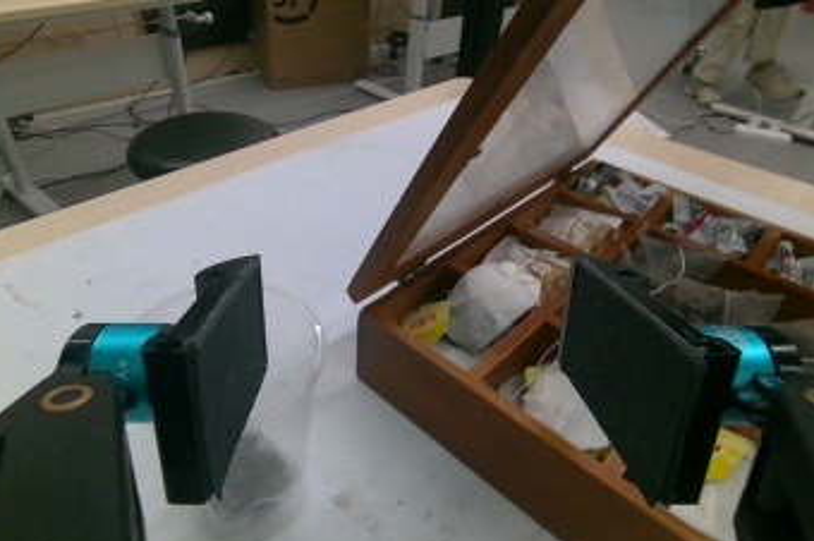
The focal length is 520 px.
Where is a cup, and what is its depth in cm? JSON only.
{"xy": [243, 518], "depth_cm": 19.9}
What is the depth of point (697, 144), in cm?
226.4
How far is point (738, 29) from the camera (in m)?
2.851
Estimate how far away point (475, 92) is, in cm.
16.0
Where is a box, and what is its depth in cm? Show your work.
Position in the image: (310, 41)
Endpoints: (254, 44), (367, 44)
Span in the image = 367 - 254 = 113 px
Real span ≈ 55.7 cm
Depth = focal length × real span / span in the image = 520 × 55.7 / 113 = 256.3 cm
